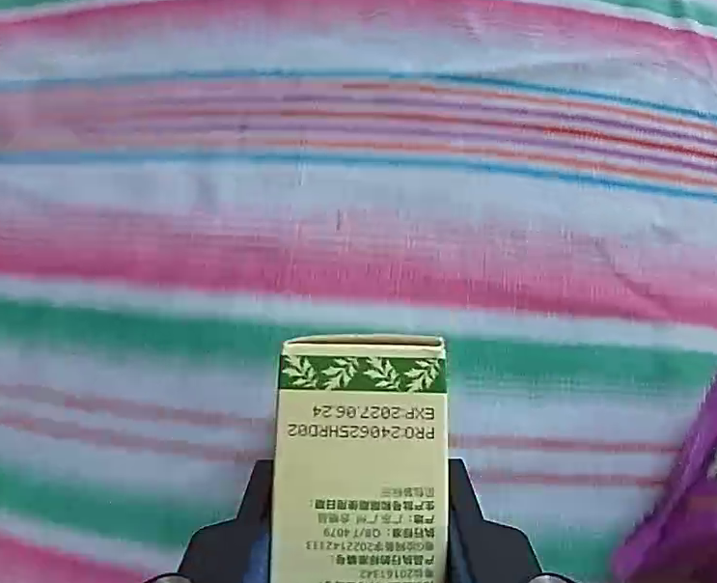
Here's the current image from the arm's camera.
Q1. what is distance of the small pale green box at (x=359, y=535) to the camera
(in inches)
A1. 4 in.

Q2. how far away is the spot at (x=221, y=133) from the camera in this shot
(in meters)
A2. Looks like 0.16 m.

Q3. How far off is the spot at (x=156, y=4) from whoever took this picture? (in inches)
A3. Approximately 7 in.

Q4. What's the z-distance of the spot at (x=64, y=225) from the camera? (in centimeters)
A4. About 15 cm.

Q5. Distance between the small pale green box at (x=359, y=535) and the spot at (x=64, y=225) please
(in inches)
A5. Roughly 5 in.

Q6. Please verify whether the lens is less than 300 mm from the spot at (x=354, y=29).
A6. Yes.

